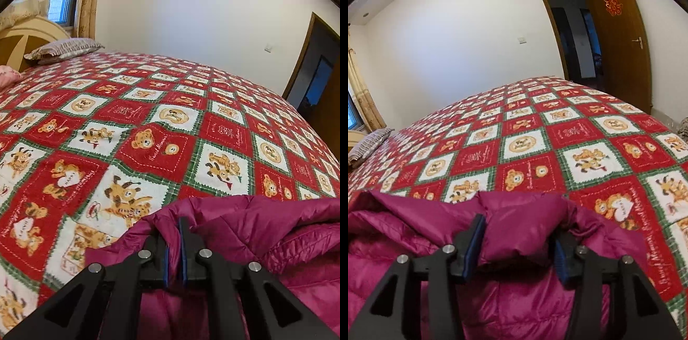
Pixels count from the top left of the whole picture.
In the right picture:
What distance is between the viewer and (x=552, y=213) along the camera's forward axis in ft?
0.314

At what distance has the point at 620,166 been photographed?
181mm

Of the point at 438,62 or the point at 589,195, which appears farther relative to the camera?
the point at 438,62

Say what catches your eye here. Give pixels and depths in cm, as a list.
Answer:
- bedspread (570, 146): 24.0 cm
- jacket (440, 235): 11.7 cm

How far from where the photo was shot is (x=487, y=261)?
0.088 metres

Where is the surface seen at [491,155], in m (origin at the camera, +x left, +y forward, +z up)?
(0.048, 0.282, 0.026)

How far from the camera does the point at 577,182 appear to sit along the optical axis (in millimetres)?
181

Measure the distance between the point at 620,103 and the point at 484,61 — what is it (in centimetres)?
174.8

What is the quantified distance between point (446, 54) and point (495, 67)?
634mm

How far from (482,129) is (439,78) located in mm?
1744

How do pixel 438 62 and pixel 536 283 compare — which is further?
pixel 438 62

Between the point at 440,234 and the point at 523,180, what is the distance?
124mm

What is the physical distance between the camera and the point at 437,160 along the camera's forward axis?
33.2cm

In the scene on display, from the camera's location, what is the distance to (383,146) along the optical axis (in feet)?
2.991

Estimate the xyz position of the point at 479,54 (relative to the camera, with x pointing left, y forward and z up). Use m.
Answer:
(0.438, 1.483, 1.354)

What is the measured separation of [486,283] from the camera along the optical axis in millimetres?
99

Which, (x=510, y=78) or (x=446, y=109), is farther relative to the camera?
(x=510, y=78)

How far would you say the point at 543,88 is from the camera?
23.50 inches
